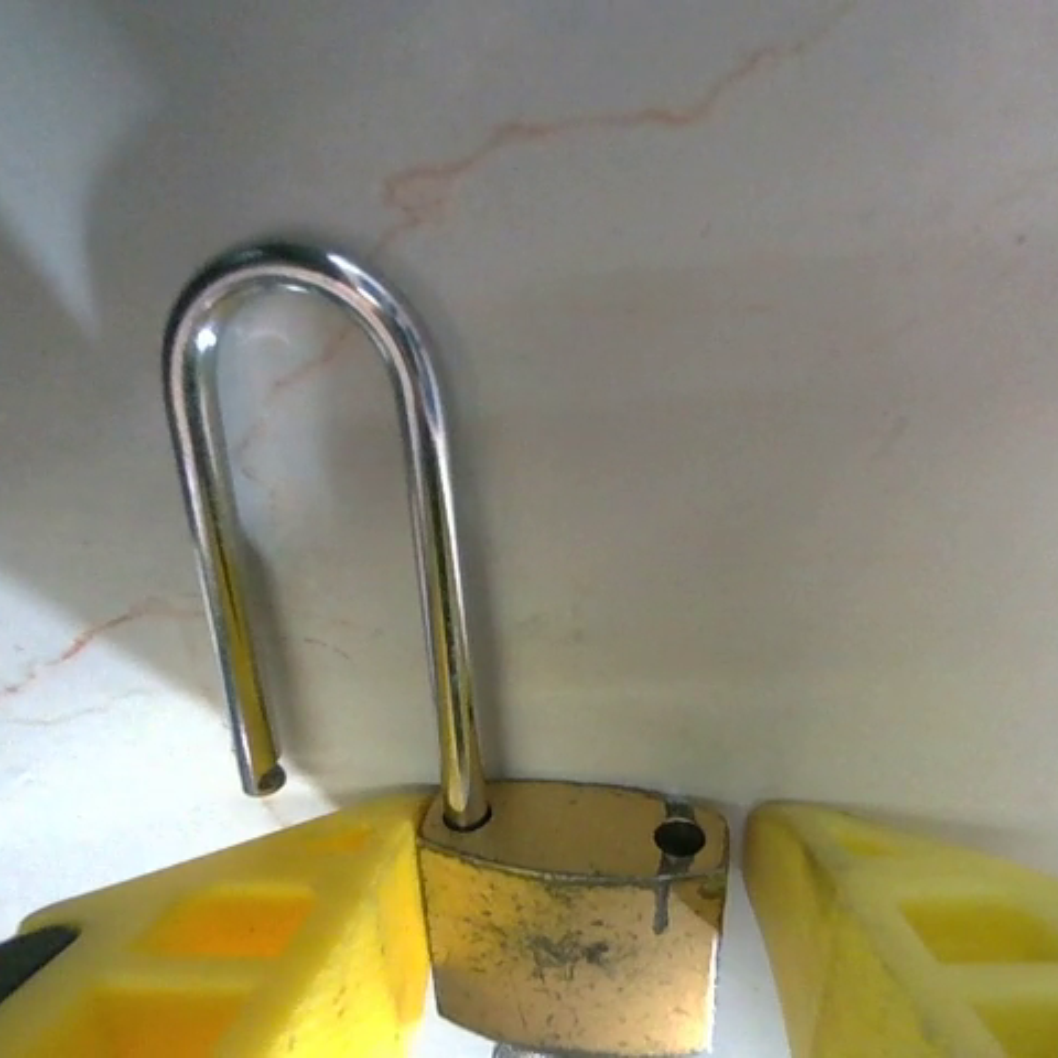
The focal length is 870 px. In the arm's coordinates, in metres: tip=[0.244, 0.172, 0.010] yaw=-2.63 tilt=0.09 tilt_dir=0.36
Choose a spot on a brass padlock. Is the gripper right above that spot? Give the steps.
Brass padlock: at (574, 926)
Going straight down, the gripper lands at: (614, 838)
Offset right in the picture: about -0.003 m
Offset up in the picture: about -0.001 m
Picture right, in the arm's axes = (cos(yaw), sin(yaw)) = (cos(-2.63), sin(-2.63)) = (-0.872, -0.490)
Picture up, in the arm's axes = (-sin(yaw), cos(yaw)) = (0.490, -0.872)
Move = offset right * picture right + offset up * picture up = -0.003 * (-0.872, -0.490) + (-0.001) * (0.490, -0.872) = (0.002, 0.002) m
Goal = tip + move = (0.244, 0.172) + (0.002, 0.002) = (0.246, 0.174) m
Distance to move = sqrt(0.002^2 + 0.002^2) = 0.003 m
Lined up (within 0.02 m)? 0.003 < 0.02, so yes
